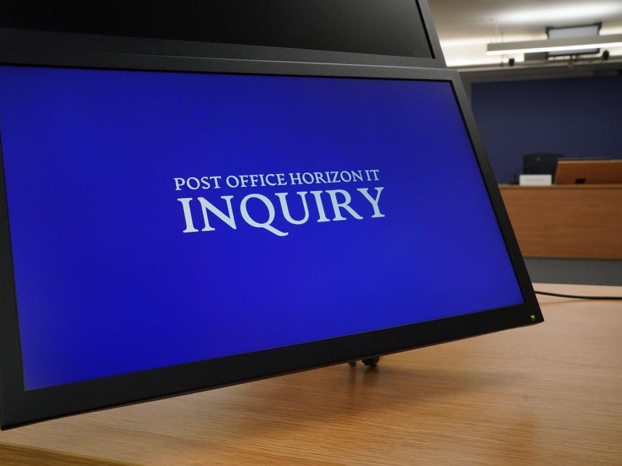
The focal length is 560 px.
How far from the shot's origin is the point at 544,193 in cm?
572

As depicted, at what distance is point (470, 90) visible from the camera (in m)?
9.87

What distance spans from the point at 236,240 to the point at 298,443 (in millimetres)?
149

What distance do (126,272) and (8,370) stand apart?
3.5 inches

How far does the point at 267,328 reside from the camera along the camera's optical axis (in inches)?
15.7

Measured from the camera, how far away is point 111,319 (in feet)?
1.18

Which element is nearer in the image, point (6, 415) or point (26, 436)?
point (6, 415)

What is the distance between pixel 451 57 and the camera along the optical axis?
874 centimetres

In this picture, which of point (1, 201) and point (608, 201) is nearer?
point (1, 201)

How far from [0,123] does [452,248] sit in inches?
14.2

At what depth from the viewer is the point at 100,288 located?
360mm

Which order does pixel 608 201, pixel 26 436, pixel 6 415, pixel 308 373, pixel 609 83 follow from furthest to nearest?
pixel 609 83, pixel 608 201, pixel 308 373, pixel 26 436, pixel 6 415

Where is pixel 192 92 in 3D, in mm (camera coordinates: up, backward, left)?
(108, -425, 91)

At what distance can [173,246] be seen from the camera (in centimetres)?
39

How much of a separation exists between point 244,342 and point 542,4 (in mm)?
7238

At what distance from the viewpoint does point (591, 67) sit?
8531 mm

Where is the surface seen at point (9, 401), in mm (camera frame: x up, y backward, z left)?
(-98, -321, 174)

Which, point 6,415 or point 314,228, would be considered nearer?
point 6,415

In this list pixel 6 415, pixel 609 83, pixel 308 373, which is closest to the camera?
pixel 6 415

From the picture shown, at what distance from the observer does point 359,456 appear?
36 cm

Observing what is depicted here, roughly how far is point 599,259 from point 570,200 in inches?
26.7

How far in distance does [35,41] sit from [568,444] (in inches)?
17.8

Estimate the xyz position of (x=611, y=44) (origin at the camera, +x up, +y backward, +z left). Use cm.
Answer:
(231, -678, -367)
